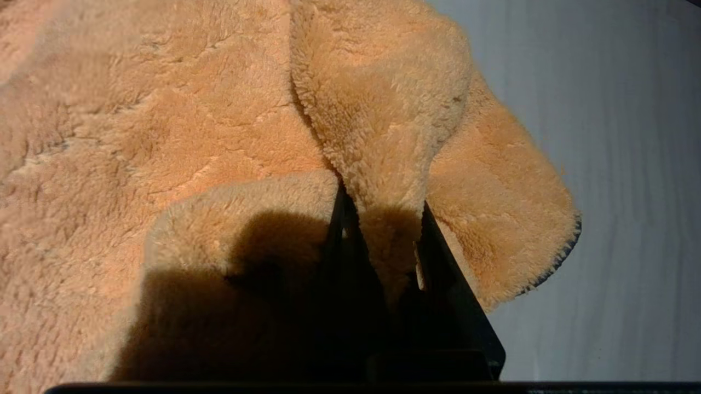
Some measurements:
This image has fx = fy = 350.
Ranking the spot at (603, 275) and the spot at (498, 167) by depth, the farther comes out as the spot at (603, 275).
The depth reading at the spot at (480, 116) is 13.8 cm.
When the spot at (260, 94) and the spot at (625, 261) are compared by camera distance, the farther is the spot at (625, 261).
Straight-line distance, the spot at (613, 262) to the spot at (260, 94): 19.2 cm.
